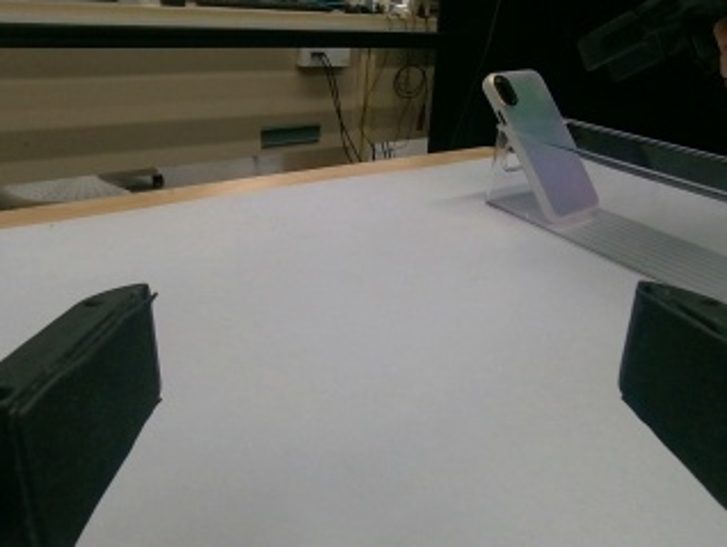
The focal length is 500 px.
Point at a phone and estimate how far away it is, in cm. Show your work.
Position in the image: (517, 92)
Edges: (507, 72), (578, 218)
Size in the image = √((578 − 507)² + (218 − 72)²) = 162 px
Actual size ≈ 14.8 cm
Depth = focal length × actual size ÷ size in the image = 500 × 14.8 ÷ 162 = 45.7 cm
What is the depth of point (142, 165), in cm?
138.7
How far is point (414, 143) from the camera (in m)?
1.77
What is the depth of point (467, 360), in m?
0.26
